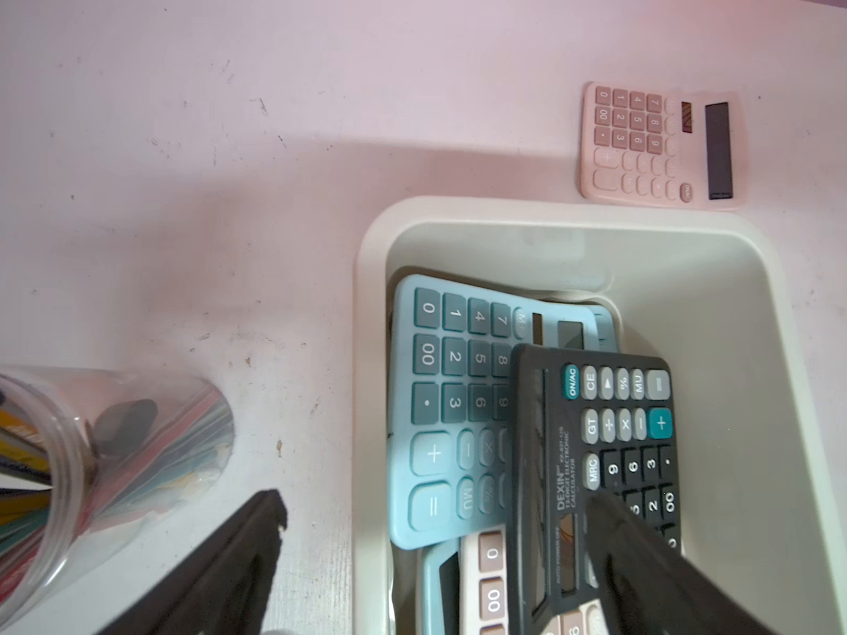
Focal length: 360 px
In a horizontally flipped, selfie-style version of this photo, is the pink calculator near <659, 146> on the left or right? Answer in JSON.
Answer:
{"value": "left"}
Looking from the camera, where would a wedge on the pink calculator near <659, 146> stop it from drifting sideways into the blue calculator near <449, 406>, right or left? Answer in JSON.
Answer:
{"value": "left"}
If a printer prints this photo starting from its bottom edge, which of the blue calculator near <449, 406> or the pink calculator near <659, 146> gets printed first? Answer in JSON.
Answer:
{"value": "the blue calculator"}
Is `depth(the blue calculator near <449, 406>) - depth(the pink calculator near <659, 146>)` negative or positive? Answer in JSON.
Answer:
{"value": "negative"}
